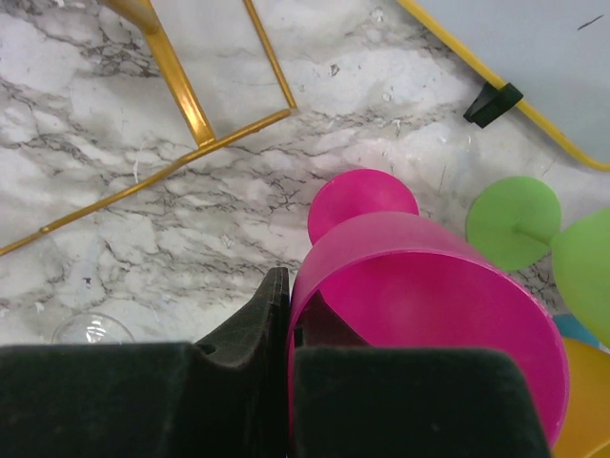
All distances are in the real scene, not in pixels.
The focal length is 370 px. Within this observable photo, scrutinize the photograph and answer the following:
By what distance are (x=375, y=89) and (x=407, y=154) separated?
5.2cm

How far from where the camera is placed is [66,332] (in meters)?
0.300

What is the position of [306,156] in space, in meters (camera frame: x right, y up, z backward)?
(-0.001, 0.054, -0.272)

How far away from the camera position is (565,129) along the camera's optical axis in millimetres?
245

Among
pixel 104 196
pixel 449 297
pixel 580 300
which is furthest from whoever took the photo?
pixel 104 196

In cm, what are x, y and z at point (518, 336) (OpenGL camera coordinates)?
(6.4, -3.2, -11.3)

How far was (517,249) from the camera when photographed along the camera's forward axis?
0.290m

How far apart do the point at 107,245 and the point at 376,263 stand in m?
0.223

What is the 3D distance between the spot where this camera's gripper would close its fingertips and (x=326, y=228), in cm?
10.4

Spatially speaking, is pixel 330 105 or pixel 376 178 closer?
pixel 376 178

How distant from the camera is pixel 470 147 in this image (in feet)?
0.900

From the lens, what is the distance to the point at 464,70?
0.855 feet

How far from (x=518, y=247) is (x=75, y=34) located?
1.161 feet

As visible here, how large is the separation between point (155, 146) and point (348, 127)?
139 mm

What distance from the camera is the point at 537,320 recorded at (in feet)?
0.335

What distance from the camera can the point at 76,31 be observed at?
0.246 meters

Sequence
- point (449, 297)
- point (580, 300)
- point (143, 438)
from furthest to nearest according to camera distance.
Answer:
point (580, 300), point (449, 297), point (143, 438)

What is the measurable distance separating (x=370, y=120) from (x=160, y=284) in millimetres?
203

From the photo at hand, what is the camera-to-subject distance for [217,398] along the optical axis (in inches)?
1.71

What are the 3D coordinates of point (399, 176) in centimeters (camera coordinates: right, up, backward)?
(6.8, 4.1, -27.8)

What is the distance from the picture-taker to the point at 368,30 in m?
0.252

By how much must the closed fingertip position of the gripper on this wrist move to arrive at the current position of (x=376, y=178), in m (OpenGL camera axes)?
(0.050, 0.054, -0.093)

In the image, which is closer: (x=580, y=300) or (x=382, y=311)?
(x=382, y=311)

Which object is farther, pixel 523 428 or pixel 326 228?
pixel 326 228

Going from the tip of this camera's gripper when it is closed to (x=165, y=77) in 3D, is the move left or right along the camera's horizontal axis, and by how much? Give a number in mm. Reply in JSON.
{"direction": "left", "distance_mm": 75}

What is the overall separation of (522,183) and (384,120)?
0.117 m

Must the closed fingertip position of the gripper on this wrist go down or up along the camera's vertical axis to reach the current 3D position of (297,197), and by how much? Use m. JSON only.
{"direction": "up", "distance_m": 0.045}
